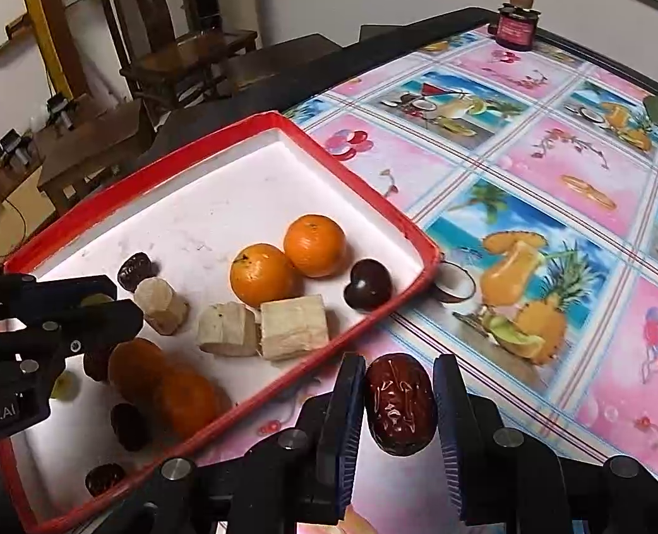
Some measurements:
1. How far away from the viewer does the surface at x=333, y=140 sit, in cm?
33.0
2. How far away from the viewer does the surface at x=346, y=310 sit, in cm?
22.3
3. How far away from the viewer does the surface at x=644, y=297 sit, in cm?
20.3
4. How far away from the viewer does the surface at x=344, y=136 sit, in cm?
33.3
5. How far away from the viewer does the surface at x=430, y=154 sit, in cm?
30.7
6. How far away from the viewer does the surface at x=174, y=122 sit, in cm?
91.3
